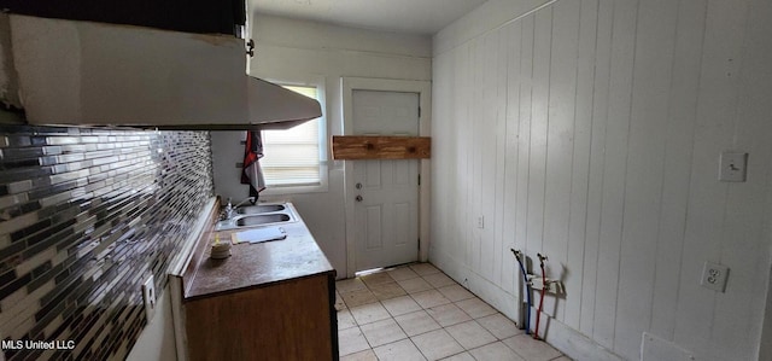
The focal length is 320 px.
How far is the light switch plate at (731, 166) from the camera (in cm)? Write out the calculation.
Edge pixels: (733, 150), (733, 182)
Actual size: about 13.6 cm
Size in pixels = 182 - 150 = 32 px
Depth = focal length * actual size / size in pixels = 320 * 13.6 / 32 = 136.0 cm
